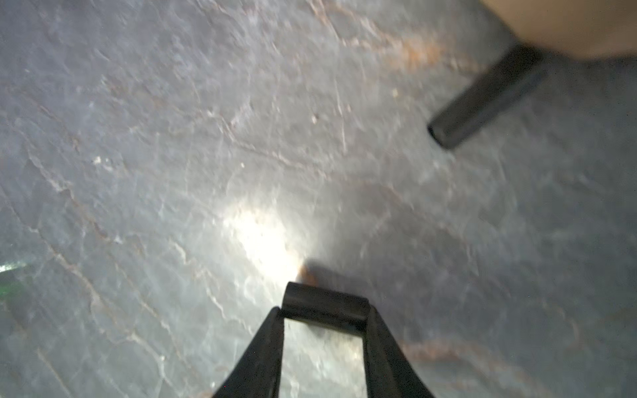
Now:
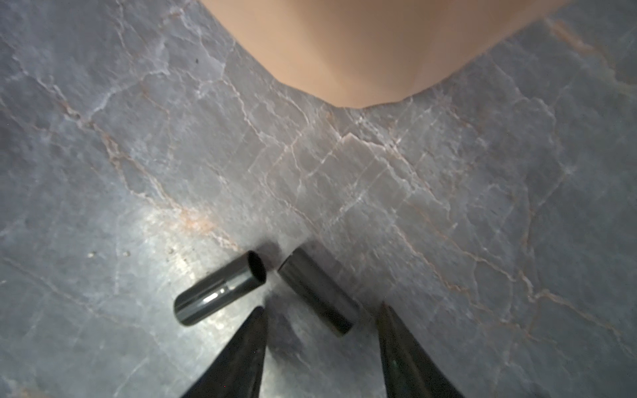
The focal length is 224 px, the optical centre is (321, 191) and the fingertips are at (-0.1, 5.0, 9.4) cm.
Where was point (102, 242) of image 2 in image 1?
[322, 104]
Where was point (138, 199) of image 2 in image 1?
[352, 47]
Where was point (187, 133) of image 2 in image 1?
out of view
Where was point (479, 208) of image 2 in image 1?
out of view
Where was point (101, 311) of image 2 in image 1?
[333, 173]
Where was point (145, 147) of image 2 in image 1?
out of view
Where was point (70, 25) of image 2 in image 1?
out of view
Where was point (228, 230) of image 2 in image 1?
[462, 49]
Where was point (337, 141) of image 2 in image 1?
out of view
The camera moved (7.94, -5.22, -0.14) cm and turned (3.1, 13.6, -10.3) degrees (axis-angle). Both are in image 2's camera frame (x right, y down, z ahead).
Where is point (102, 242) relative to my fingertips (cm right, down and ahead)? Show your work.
Match in image 1: (322, 104)
Lens distortion: small
Without the rotation = (322, 104) rotated by (-3.1, -13.6, 10.3) degrees = (283, 113)
Parallax in x = 283 - 102 = 181 px
Pixels from centre = 283 - 321 = -38 px
Depth = (focal length * move right - pixels from centre * move ahead) / parallax = (224 * 7.94 - (-38) * (-0.14)) / 181 = (1778.56 - 5.32) / 181 = 1773.24 / 181 = 9.8 cm
Right of the camera: about -9.7 cm
Down from the camera: about 2.1 cm
Offset = (right, down, depth) - fingertips = (-9.7, 2.1, 9.8) - (-0.1, 5.0, 9.4) = (-9.6, -2.9, 0.4) cm
Is that point where the fingertips would close? no
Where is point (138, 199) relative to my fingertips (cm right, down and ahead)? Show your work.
Match in image 1: (352, 47)
Lens distortion: small
Without the rotation = (352, 47) rotated by (-3.1, -13.6, 10.3) degrees = (322, 69)
Parallax in x = 322 - 138 = 184 px
Pixels from centre = 322 - 321 = 1 px
Depth = (focal length * move right - pixels from centre * move ahead) / parallax = (224 * 7.94 - 1 * (-0.14)) / 184 = (1778.56 - (-0.14)) / 184 = 1778.7 / 184 = 9.7 cm
Right of the camera = (x - centre x) * depth / focal length = (138 - 321) * 9.7 / 224 = -7.9 cm
Down from the camera = (y - centre y) * depth / focal length = (199 - 191) * 9.7 / 224 = 0.3 cm
Offset = (right, down, depth) - fingertips = (-7.9, 0.3, 9.7) - (-0.1, 5.0, 9.4) = (-7.8, -4.7, 0.3) cm
Is that point where the fingertips would close? no
